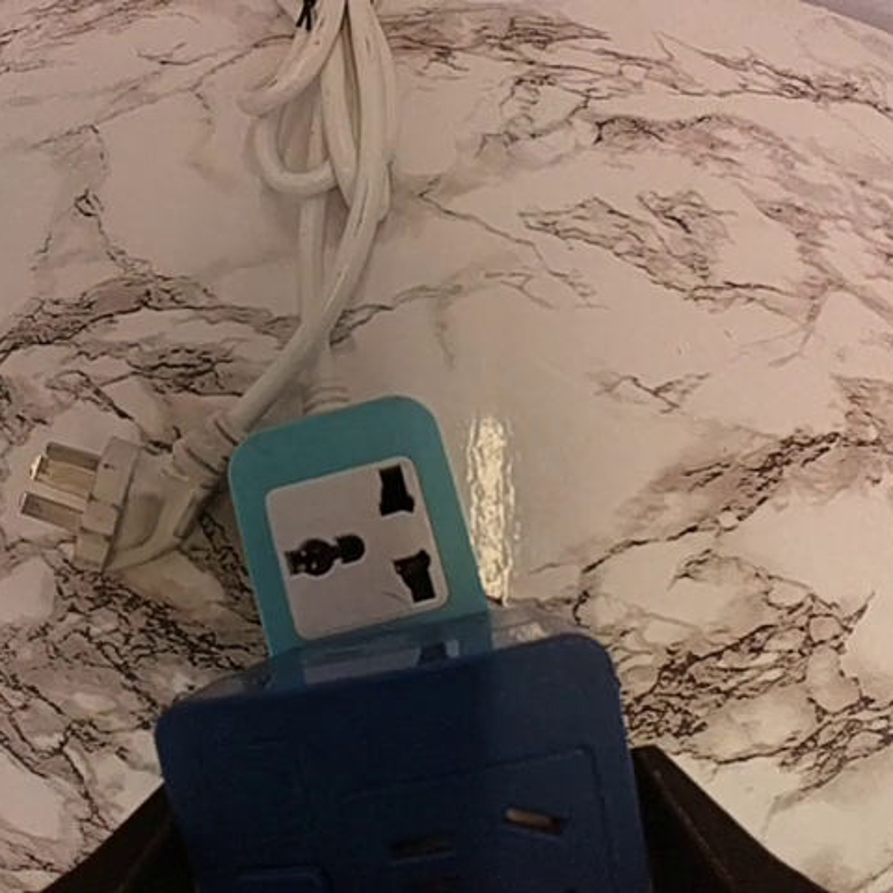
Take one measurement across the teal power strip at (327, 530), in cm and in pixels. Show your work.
Actual size ~ 4.7 cm
Opposite edges: (246, 551), (457, 498)
Size in pixels = sqrt((457 - 246)**2 + (551 - 498)**2) = 218 px
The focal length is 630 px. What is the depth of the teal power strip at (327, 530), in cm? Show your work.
Distance = focal length * actual size / size in pixels = 630 * 4.7 / 218 = 13.6 cm
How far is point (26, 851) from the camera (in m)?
0.144
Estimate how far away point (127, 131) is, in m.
0.190
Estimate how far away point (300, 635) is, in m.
0.126
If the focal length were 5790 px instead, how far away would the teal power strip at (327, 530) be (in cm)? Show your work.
Distance = focal length * actual size / size in pixels = 5790 * 4.7 / 218 = 124.8 cm
